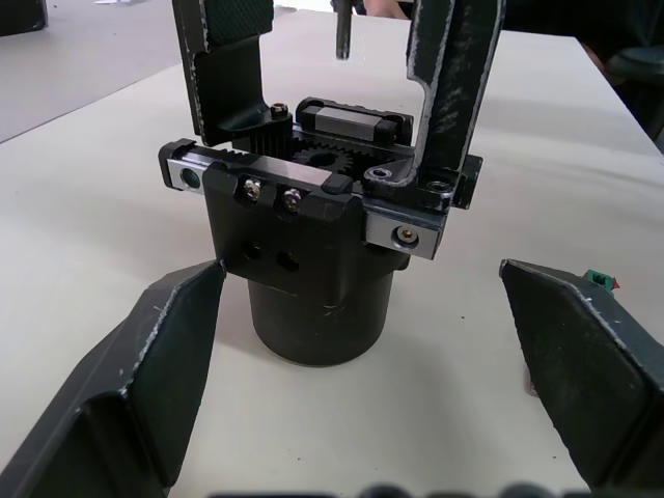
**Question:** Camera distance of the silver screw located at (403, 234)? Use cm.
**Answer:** ~8.9cm

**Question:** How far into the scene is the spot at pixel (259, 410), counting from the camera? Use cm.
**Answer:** ~11.8cm

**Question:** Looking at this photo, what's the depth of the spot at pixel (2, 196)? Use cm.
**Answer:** ~20.3cm

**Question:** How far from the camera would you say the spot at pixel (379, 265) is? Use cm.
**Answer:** ~10.2cm

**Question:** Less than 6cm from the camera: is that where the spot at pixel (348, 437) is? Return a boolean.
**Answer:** false

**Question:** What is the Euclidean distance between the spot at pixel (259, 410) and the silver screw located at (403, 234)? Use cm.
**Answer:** ~6.8cm

